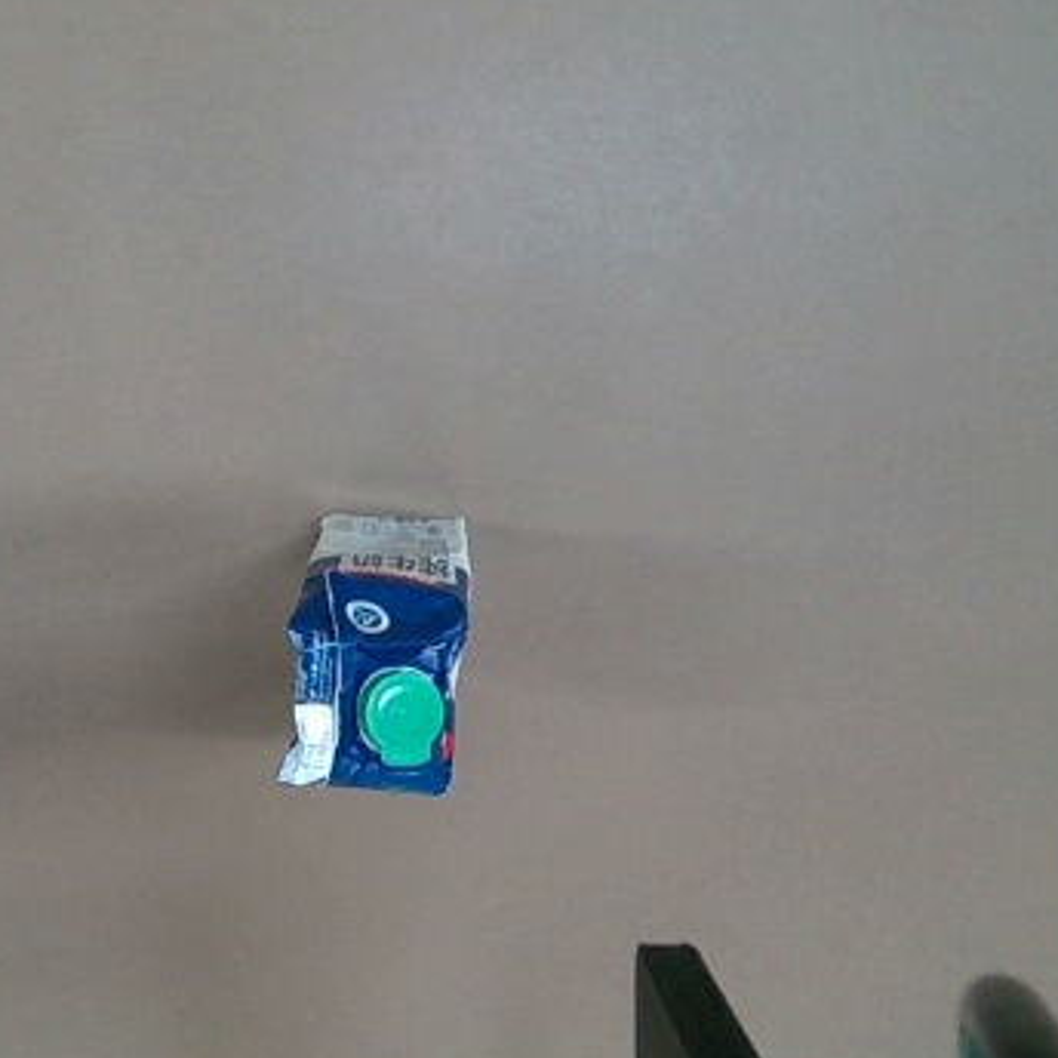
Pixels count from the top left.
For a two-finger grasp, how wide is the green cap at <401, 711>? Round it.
3 centimeters or so.
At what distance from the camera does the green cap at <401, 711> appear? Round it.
Roughly 45 centimeters from the viewpoint.
